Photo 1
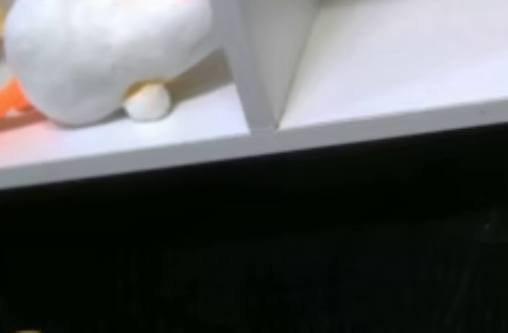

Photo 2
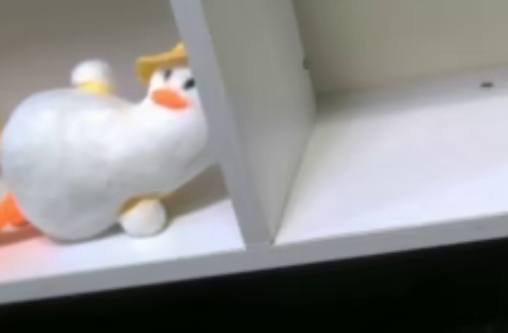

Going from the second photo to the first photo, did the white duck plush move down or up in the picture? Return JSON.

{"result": "up"}

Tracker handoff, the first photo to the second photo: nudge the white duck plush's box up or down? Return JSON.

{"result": "down"}

